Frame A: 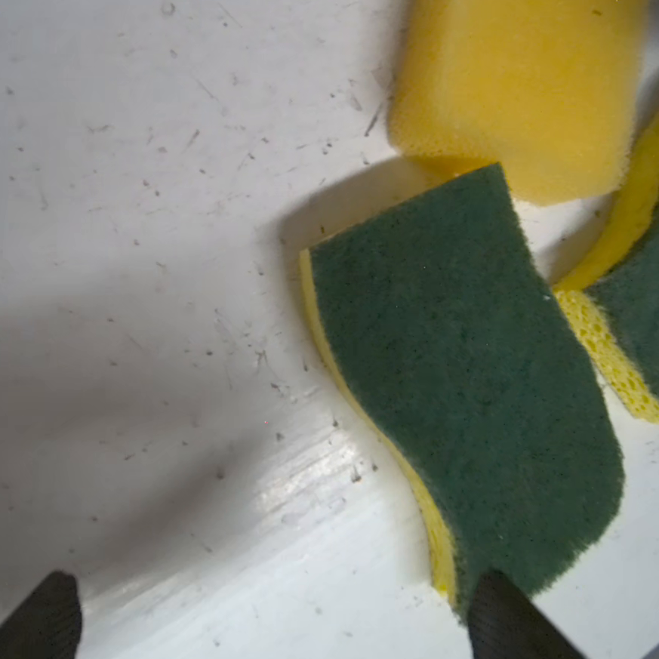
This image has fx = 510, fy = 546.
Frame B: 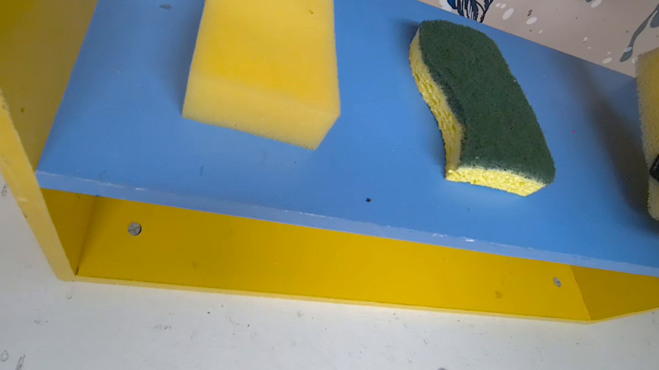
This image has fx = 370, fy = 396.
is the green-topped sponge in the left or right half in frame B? right
